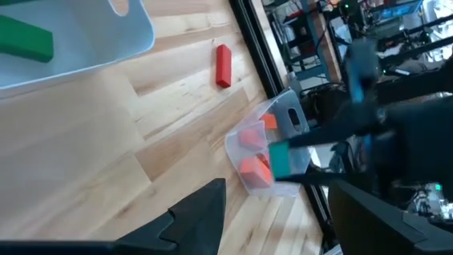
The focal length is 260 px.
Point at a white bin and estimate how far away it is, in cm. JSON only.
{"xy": [100, 37], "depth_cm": 25.0}
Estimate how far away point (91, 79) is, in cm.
26.0
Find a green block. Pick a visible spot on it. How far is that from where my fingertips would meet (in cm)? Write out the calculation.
Where the fingertips would meet: pixel (282, 192), depth: about 11.0 cm
Green block: pixel (26, 40), depth: about 20.4 cm
Ahead = object depth - fingertip depth = 20.4 - 11.0 = 9.4 cm
Right of the fingertips: about -19.4 cm
Down from the fingertips: about -10.3 cm
Total distance = sqrt(ahead^2 + right^2 + down^2) = sqrt(9.4^2 + (-19.4)^2 + (-10.3)^2) = 23.9 cm
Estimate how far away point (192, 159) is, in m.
0.36
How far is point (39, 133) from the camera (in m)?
0.21
